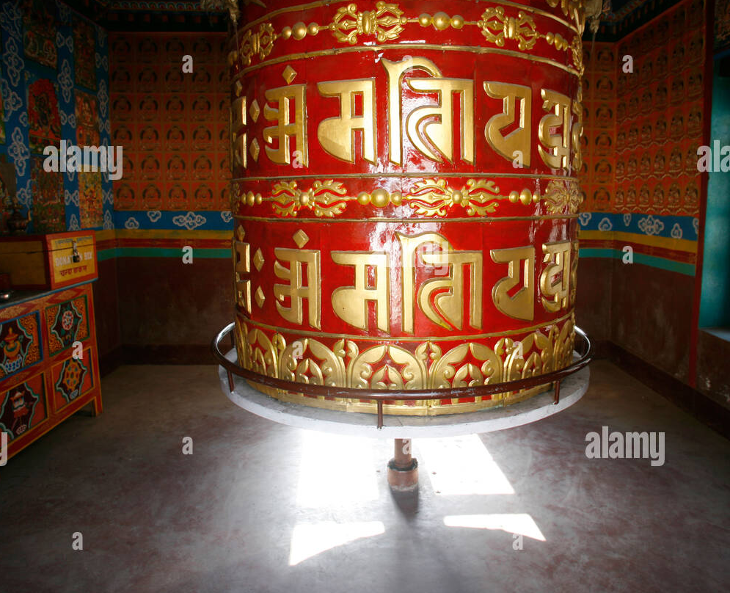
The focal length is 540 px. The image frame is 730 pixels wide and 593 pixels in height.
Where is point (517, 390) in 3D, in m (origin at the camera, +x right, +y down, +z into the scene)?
(0.64, 0.39, 2.22)

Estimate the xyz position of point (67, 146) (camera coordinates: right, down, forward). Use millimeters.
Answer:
(-2929, -1486, 5607)

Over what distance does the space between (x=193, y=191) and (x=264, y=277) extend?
4482 millimetres

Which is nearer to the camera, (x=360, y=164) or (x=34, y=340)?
(x=360, y=164)

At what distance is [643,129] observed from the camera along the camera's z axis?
17.6 feet

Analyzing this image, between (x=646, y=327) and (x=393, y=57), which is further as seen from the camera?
(x=646, y=327)

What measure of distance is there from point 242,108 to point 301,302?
886mm

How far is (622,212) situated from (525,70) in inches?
173

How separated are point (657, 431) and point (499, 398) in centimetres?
290

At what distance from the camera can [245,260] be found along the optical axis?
248cm

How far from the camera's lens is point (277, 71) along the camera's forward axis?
85.9 inches

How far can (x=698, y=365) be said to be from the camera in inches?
177

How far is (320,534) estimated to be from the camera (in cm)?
316

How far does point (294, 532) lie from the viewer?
3207 millimetres

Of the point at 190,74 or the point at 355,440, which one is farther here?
the point at 190,74

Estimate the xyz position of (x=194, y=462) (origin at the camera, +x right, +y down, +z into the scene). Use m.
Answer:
(-1.26, 1.23, 4.16)

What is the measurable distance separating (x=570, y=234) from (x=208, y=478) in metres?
2.96

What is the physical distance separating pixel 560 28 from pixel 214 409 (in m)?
4.38

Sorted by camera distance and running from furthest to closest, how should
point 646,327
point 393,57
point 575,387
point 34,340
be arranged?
point 646,327
point 34,340
point 575,387
point 393,57

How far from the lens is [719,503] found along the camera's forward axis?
3.27 meters

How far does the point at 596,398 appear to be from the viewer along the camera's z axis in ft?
16.8

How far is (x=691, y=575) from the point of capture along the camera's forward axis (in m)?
2.64

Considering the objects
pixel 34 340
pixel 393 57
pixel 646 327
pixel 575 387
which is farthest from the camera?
pixel 646 327
